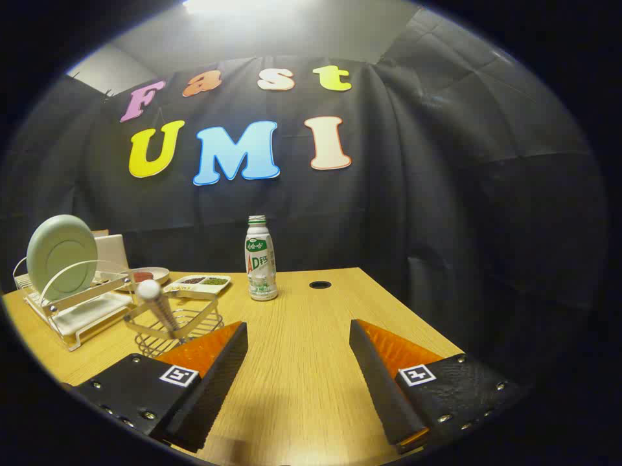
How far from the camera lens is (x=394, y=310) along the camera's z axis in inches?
12.05

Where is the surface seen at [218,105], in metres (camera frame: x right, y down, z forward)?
(-0.428, -0.707, 0.760)

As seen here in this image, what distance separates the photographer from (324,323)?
289 millimetres

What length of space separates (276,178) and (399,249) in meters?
0.572

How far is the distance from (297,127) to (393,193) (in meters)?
0.513

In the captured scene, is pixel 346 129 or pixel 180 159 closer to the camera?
pixel 180 159

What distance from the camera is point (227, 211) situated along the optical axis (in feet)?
2.464

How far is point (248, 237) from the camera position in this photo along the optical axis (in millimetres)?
390

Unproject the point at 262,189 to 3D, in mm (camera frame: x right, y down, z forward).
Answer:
(-184, -188, 774)

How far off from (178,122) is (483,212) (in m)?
1.276

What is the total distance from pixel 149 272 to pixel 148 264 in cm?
22.0

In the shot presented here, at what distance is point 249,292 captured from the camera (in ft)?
1.316

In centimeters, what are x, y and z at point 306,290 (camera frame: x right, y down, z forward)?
(-1.0, 14.2, 43.8)

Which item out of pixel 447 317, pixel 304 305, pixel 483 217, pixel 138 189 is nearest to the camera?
pixel 304 305

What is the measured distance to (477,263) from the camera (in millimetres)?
479

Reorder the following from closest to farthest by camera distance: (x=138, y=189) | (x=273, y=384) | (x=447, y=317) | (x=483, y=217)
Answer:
(x=273, y=384)
(x=483, y=217)
(x=447, y=317)
(x=138, y=189)

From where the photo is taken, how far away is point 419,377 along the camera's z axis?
0.059 m

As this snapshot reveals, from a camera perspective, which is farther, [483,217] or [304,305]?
[483,217]

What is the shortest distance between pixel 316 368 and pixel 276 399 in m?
0.065

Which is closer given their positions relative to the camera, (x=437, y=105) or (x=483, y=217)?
(x=483, y=217)

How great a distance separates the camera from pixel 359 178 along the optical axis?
2.668 feet

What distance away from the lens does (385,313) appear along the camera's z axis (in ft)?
0.982

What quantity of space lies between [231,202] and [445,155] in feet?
2.670
